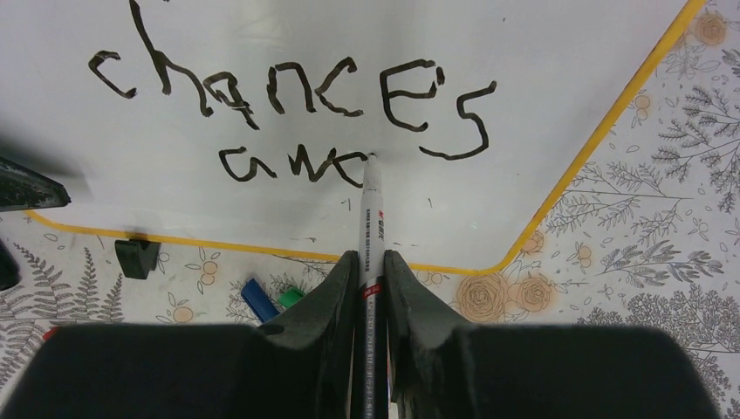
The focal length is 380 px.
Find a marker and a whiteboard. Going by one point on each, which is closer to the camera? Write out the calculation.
Marker: pixel (373, 367), depth ≈ 10.3 cm
Whiteboard: pixel (469, 87), depth ≈ 15.7 cm
Compare the depths: 10.3 < 15.7
Closer to the camera: marker
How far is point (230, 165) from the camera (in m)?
0.191
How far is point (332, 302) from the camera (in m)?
0.093
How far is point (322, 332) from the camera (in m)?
0.073
